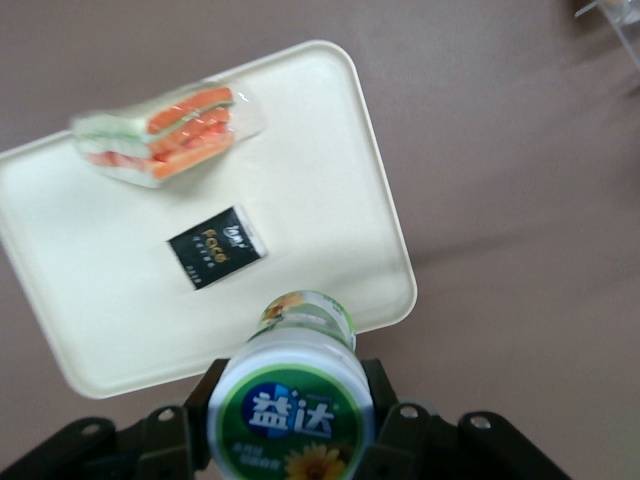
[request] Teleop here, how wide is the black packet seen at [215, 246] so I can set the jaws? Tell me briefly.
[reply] Maybe 6.9cm.
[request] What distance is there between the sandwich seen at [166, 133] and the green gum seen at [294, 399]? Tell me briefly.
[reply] Best guess: 22.5cm.
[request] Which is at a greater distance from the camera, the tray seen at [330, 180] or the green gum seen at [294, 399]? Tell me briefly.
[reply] the tray
